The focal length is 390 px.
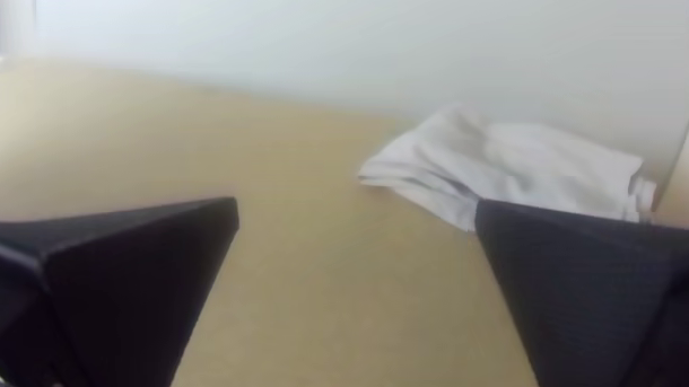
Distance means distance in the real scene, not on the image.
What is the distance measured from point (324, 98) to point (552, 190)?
53.9 centimetres

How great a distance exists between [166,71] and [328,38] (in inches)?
17.13

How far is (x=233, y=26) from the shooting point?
0.721 meters

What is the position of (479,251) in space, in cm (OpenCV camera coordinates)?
(11.2, 5.2, 31.3)

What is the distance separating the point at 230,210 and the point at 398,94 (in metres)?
0.641

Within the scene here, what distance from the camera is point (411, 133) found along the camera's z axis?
1.257ft

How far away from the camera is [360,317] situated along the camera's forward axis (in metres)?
0.258

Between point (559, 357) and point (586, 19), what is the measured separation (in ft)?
2.175

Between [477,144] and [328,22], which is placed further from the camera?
[328,22]

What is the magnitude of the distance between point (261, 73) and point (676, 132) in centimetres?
88.1

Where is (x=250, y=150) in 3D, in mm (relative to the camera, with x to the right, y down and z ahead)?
(-106, -46, 426)

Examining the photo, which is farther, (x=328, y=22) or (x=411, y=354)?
(x=328, y=22)

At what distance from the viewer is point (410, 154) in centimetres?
36.3

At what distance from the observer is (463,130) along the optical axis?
15.21 inches

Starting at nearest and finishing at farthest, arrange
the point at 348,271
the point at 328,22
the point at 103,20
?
the point at 348,271, the point at 328,22, the point at 103,20

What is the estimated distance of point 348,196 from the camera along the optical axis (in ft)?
1.213

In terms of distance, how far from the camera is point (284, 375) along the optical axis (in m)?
0.218

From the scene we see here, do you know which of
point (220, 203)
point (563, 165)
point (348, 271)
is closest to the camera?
point (220, 203)

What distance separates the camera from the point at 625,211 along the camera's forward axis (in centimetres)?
27.9

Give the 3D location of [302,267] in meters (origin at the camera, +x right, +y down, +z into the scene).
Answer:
(-0.032, 0.058, 0.293)

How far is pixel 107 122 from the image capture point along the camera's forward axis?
17.78 inches

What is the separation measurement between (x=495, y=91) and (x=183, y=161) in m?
0.532

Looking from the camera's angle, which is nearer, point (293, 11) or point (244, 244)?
point (244, 244)
